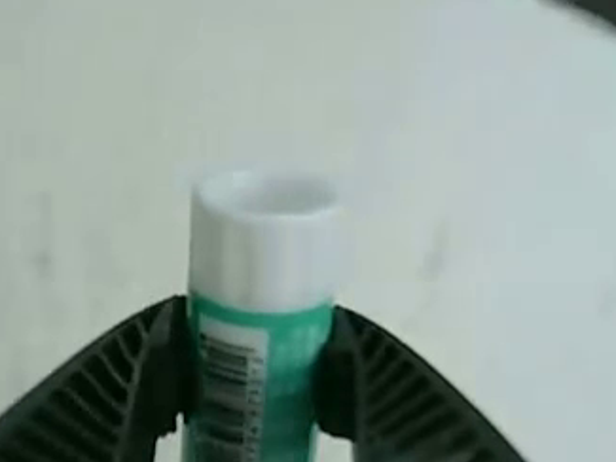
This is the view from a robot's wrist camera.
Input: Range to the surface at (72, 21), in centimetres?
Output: approximately 39.9 centimetres
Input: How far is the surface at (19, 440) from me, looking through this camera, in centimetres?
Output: approximately 10.2 centimetres
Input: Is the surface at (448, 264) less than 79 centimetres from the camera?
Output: yes
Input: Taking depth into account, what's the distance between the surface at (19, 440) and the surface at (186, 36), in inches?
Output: approximately 13.5 inches
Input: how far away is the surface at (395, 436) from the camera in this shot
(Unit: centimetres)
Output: approximately 10.4 centimetres
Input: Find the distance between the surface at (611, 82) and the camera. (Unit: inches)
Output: approximately 20.7 inches
